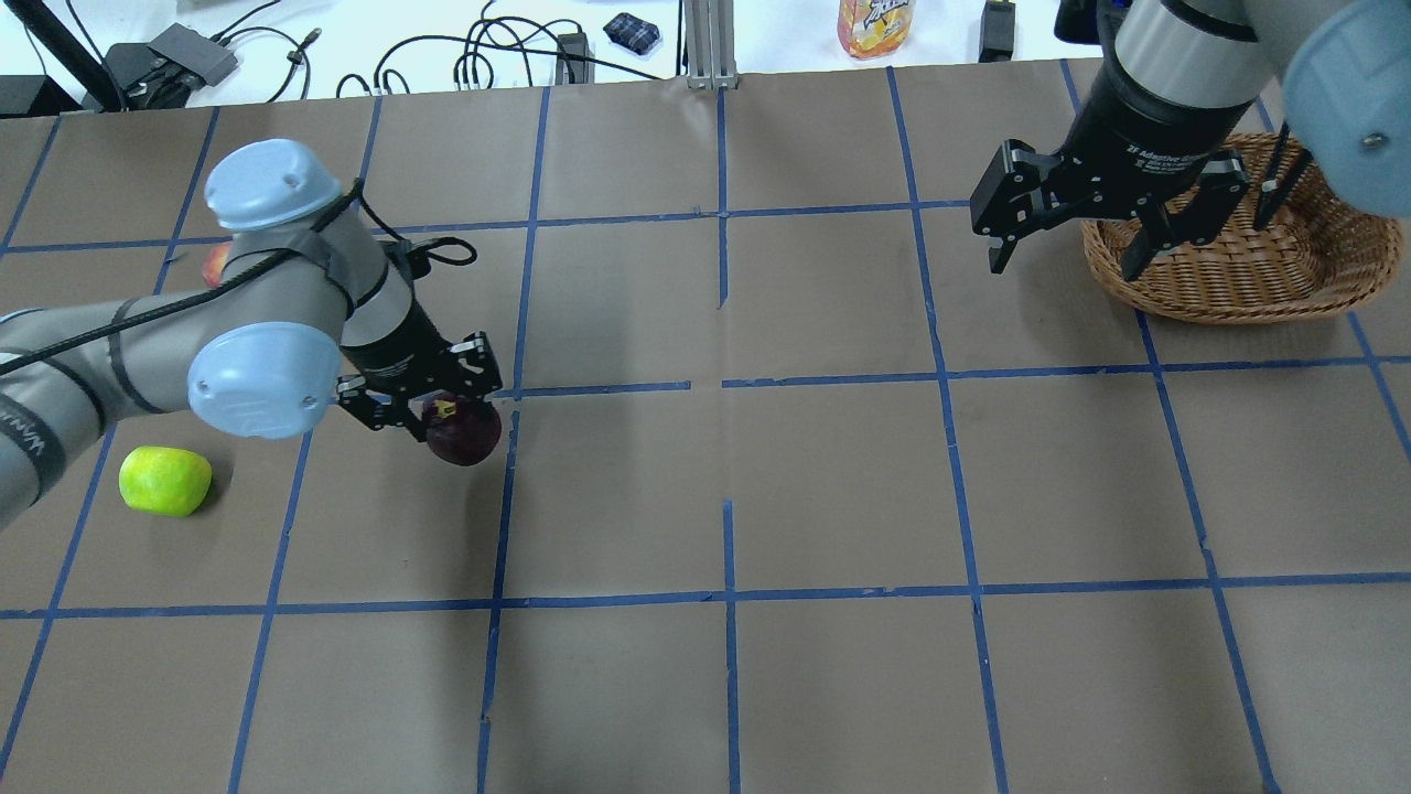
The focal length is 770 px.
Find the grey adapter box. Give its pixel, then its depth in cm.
(211, 60), 122.8 cm
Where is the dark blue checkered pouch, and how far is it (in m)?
(635, 34), 1.206 m
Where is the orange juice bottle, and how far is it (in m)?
(866, 29), 1.149 m
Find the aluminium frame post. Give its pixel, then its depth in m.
(711, 62), 1.027 m
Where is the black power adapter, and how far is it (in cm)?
(998, 20), 116.1 cm
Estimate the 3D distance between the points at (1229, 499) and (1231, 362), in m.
0.16
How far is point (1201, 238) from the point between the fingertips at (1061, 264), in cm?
8.5
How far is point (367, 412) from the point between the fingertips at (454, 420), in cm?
9.0
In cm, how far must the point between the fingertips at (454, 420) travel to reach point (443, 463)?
10.9
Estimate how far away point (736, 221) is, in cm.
97.9
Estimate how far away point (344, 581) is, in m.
0.81
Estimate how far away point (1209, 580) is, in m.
0.77
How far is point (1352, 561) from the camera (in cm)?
77.1
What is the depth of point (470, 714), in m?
0.75
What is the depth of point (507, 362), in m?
0.91
